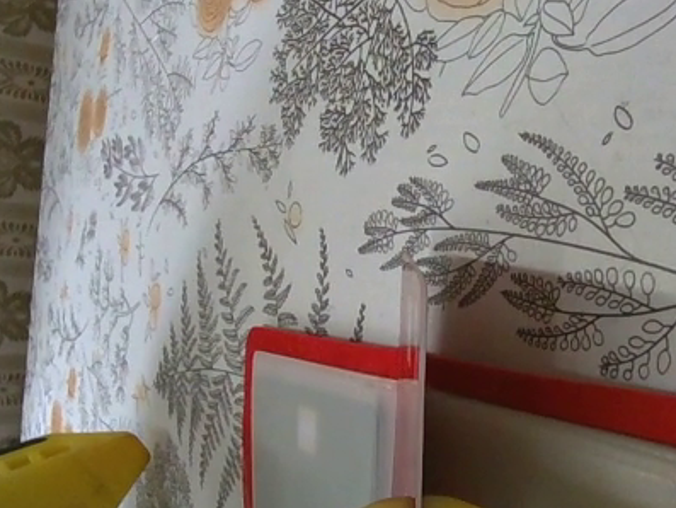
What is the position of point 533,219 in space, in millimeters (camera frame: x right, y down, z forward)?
(34, -6, 114)

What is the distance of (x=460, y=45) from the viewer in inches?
5.29

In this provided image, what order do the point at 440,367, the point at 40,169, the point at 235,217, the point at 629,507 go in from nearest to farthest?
1. the point at 629,507
2. the point at 440,367
3. the point at 235,217
4. the point at 40,169

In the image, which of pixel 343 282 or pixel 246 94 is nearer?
pixel 343 282

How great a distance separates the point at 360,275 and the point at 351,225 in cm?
1.3

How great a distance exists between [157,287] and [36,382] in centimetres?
29.8

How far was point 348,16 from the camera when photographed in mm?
173

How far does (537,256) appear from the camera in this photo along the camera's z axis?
0.370ft

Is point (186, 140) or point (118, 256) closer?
point (186, 140)

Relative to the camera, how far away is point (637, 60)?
0.323ft

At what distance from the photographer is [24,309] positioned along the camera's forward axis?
65.0cm

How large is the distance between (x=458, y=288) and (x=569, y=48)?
48 mm

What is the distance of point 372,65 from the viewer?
16.2 centimetres

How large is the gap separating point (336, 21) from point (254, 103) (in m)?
0.050

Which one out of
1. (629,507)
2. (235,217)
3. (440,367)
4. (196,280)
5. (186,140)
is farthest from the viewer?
(186,140)

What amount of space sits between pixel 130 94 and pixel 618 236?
0.983 feet

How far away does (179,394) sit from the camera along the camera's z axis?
260 millimetres

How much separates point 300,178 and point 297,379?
0.190 ft

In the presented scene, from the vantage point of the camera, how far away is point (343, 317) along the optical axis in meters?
0.165

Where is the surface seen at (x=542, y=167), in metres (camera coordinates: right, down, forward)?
(0.036, -0.015, 0.113)

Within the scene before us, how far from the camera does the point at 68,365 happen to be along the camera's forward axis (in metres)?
0.438

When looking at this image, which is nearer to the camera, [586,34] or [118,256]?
[586,34]

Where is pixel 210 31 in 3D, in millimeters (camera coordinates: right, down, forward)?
(-47, -83, 258)
